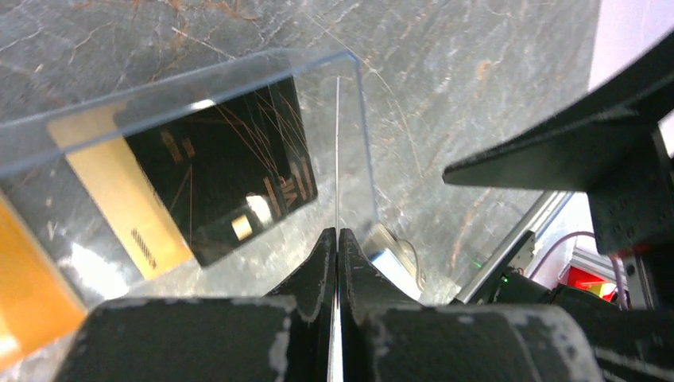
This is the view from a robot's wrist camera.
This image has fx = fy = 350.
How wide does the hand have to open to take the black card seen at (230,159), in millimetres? It's about 79 mm across.
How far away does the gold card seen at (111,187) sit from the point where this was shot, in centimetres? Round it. Its depth is about 16 cm.
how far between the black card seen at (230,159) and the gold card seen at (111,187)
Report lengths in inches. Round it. Close to 2 in.
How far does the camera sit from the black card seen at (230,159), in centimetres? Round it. Roughly 17 cm.
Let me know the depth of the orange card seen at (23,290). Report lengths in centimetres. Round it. Maybe 14 cm.
